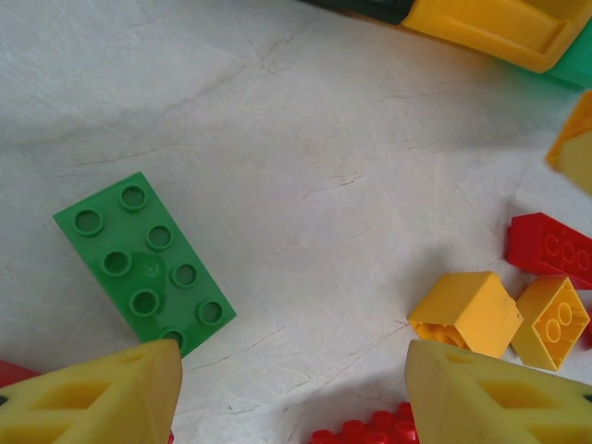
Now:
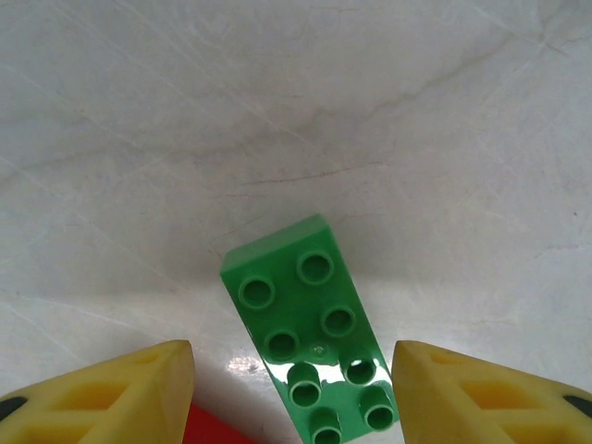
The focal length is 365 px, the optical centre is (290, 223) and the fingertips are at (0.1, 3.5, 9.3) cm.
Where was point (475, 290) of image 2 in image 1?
[271, 227]
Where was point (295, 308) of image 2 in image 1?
[123, 235]
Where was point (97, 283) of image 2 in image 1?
out of view
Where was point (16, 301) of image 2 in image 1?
out of view
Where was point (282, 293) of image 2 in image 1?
[110, 222]
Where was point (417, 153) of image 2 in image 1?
[203, 136]
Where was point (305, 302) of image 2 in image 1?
[133, 232]
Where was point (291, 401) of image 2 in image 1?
[133, 309]
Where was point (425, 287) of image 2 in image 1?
[235, 230]
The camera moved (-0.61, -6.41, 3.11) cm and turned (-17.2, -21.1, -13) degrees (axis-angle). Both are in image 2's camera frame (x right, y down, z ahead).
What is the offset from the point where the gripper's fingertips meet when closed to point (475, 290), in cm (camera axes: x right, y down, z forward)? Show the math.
Match in image 1: (271, 227)
Lens distortion: small
Corrected for the turn = (271, 227) rotated by (17.2, 21.1, 13) degrees = (425, 123)
Disparity in y = 123 − 290 = -167 px
Pixels from centre = 123 − 223 = -100 px
Depth = (focal length × move down − pixels from centre × move ahead) ÷ disparity = (365 × (-6.41) − (-100) × 3.11) ÷ (-167) = (-2339.65 − (-311)) ÷ (-167) = -2028.65 ÷ (-167) = 12.1 cm
Right of the camera = (x − centre x) × depth ÷ focal length = (475 − 290) × 12.1 ÷ 365 = 6.1 cm
Down from the camera = (y − centre y) × depth ÷ focal length = (290 − 223) × 12.1 ÷ 365 = 2.2 cm
From the fingertips = (right, down, depth) − fingertips = (6.1, 2.2, 12.1) − (0.1, 3.5, 9.3) = (6.0, -1.3, 2.8) cm
If I closed now, would that point be between the fingertips? no
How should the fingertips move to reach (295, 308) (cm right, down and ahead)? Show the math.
Match in image 1: (123, 235)
Lens distortion: small
Corrected for the turn = (123, 235) rotated by (17.2, 21.1, 13) degrees = (277, 105)
Disparity in y = 105 − 308 = -203 px
Pixels from centre = 105 − 223 = -118 px
Depth = (focal length × move down − pixels from centre × move ahead) ÷ disparity = (365 × (-6.41) − (-118) × 3.11) ÷ (-203) = (-2339.65 − (-366.98)) ÷ (-203) = -1972.67 ÷ (-203) = 9.7 cm
Right of the camera = (x − centre x) × depth ÷ focal length = (295 − 290) × 9.7 ÷ 365 = 0.1 cm
Down from the camera = (y − centre y) × depth ÷ focal length = (308 − 223) × 9.7 ÷ 365 = 2.3 cm
From the fingertips = (right, down, depth) − fingertips = (0.1, 2.3, 9.7) − (0.1, 3.5, 9.3) = (0.0, -1.2, 0.4) cm
If I closed now, would that point be between the fingertips? maybe
